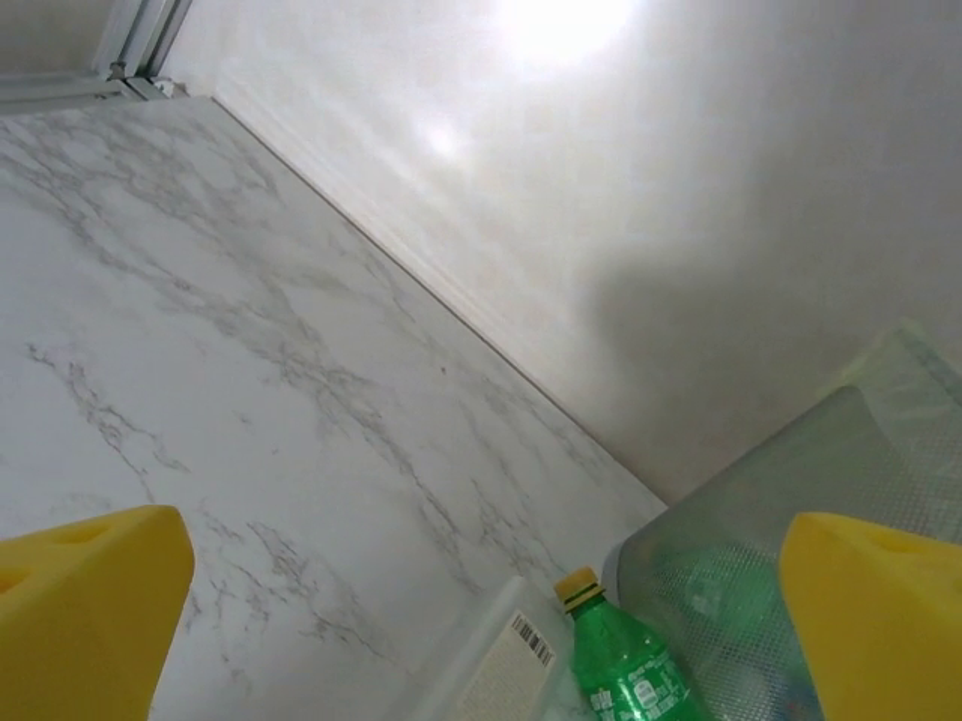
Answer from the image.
- my fingertips and the bottle located at x=629, y=676, less than 54cm apart? Reply YES or NO.
- YES
- Exercise: find the lateral displacement from the fingertips to the barcode label located at x=519, y=624. (Unit: centimeters)
- 1.8cm right, roughly.
- Along the approach direction, how far must the gripper still advance to reach the barcode label located at x=519, y=624, in centimeters?
- Estimated 13.0cm.
